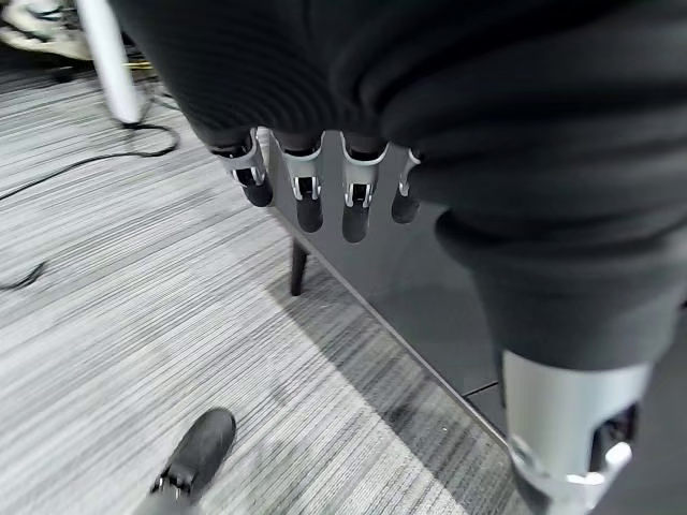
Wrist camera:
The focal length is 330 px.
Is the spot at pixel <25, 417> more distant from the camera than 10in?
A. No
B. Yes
B
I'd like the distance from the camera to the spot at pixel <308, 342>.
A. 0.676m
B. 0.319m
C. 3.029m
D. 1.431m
A
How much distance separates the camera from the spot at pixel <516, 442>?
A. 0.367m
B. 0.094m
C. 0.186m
B
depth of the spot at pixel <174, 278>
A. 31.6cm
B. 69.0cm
B
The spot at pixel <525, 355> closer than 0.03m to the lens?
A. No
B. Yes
A
